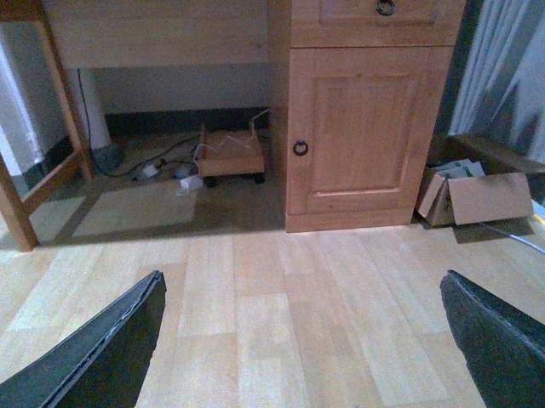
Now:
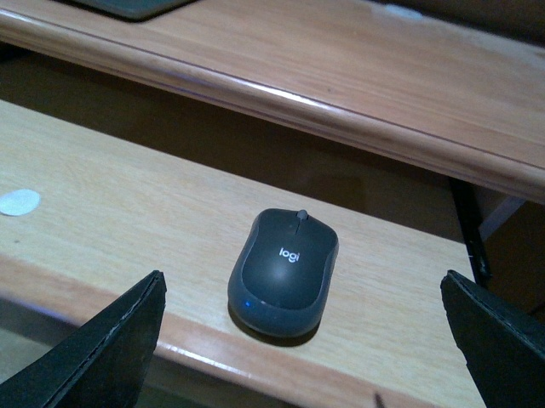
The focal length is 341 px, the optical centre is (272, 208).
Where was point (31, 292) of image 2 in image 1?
out of view
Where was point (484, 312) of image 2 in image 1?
on the gripper
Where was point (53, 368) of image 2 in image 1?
on the gripper
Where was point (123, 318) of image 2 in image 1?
on the gripper
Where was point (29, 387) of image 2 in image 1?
on the gripper
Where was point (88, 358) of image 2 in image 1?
on the gripper
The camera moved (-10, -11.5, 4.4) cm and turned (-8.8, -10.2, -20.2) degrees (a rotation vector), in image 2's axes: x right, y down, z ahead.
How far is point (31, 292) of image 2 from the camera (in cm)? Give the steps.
In image 1: out of view, so can't triangulate
Depth by eye ≈ 16.2 cm
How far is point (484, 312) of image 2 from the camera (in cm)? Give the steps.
In image 1: it moves with the camera, so can't triangulate
Depth by eye ≈ 8.2 cm
